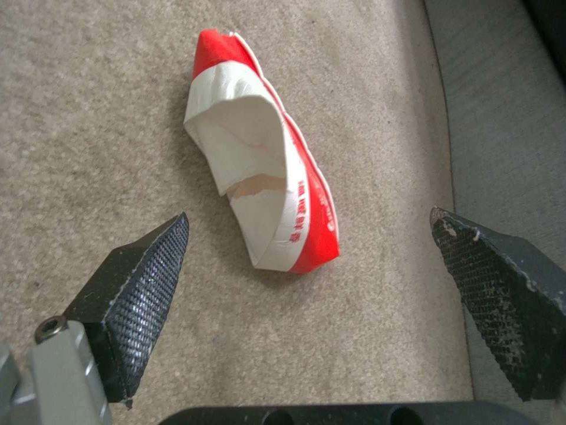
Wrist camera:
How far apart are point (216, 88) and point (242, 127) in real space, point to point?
Around 2.8 centimetres.
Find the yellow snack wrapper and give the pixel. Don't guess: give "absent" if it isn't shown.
absent
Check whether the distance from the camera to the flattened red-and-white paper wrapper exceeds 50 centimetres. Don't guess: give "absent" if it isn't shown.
nope
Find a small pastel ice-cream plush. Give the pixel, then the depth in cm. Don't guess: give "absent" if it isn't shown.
absent
